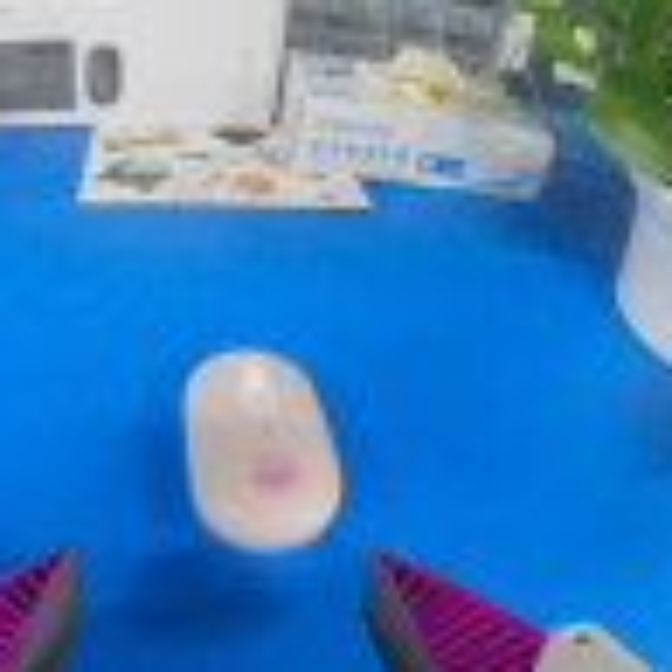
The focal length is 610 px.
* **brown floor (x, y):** no brown floor visible
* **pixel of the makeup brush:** not found
* **closest between pixel column 142, row 592 and pixel column 599, row 647:** pixel column 599, row 647
* **mouse (x, y):** column 259, row 439
